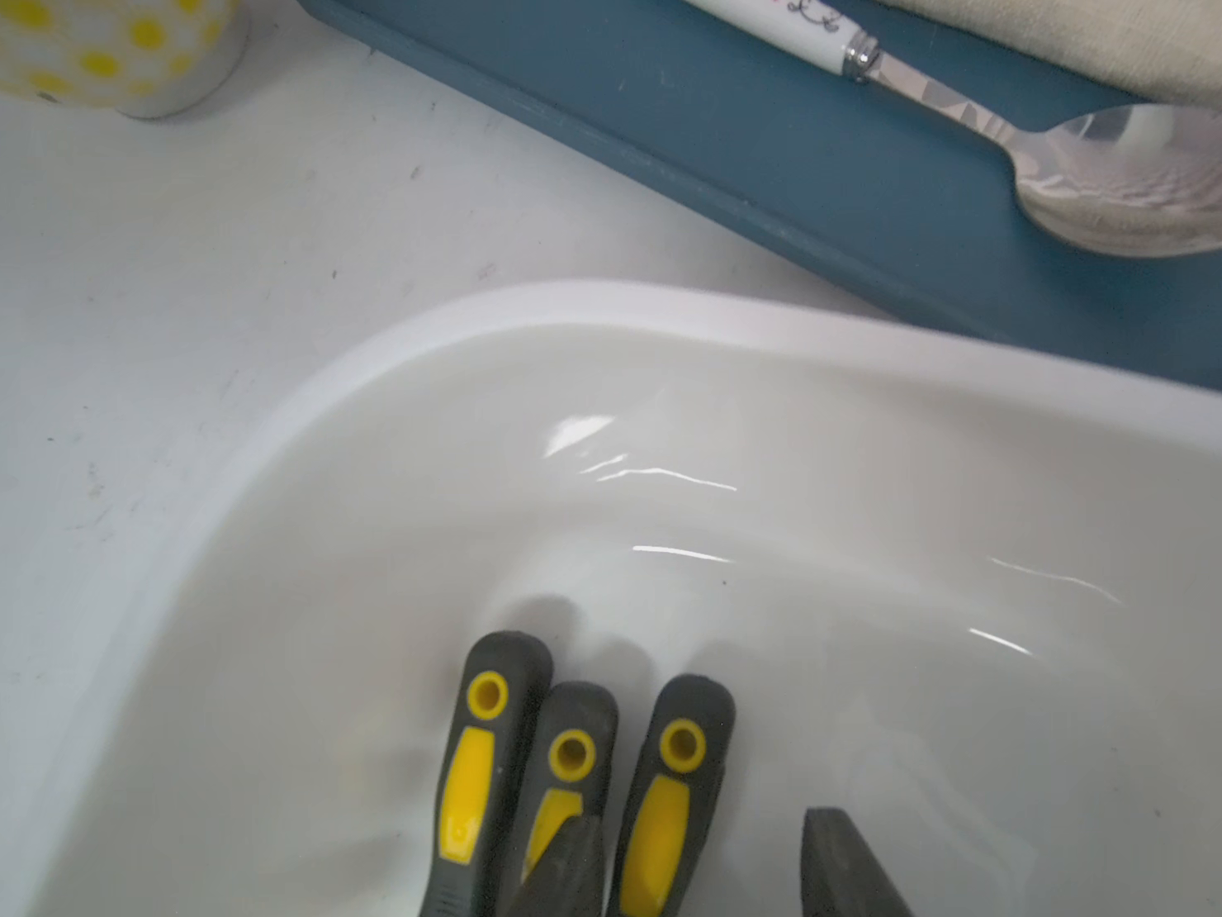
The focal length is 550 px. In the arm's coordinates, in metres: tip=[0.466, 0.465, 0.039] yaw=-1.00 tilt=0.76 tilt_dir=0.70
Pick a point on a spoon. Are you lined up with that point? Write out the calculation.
Spoon: at (1137, 178)
Going straight down, the gripper lands at: (691, 825)
Error right in the image ≈ 0.096 m
Error up in the image ≈ 0.120 m
Image right, in the arm's axes = (cos(yaw), sin(yaw)) = (cos(-1.00), sin(-1.00)) = (0.540, -0.841)
Image up, in the arm's axes = (-sin(yaw), cos(yaw)) = (0.841, 0.540)
Move = error right × image right + error up × image up = 0.096 × (0.540, -0.841) + 0.120 × (0.841, 0.540) = (0.153, -0.016) m
Goal = tip + move = (0.466, 0.465) + (0.153, -0.016) = (0.619, 0.449) m
Distance to move = √(0.153² + (-0.016)²) = 0.154 m
Lined up (within 0.02 m)? 0.154 ≥ 0.02, so no
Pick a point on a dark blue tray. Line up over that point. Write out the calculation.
Dark blue tray: at (812, 161)
Going straight down, the gripper lands at: (691, 825)
Error right in the image ≈ 0.031 m
Error up in the image ≈ 0.141 m
Image right, in the arm's axes = (cos(yaw), sin(yaw)) = (cos(-1.00), sin(-1.00)) = (0.540, -0.841)
Image up, in the arm's axes = (-sin(yaw), cos(yaw)) = (0.841, 0.540)
Move = error right × image right + error up × image up = 0.031 × (0.540, -0.841) + 0.141 × (0.841, 0.540) = (0.135, 0.050) m
Goal = tip + move = (0.466, 0.465) + (0.135, 0.050) = (0.601, 0.515) m
Distance to move = √(0.135² + 0.050²) = 0.144 m
Lined up before moving (within 0.02 m)? 0.144 ≥ 0.02, so no
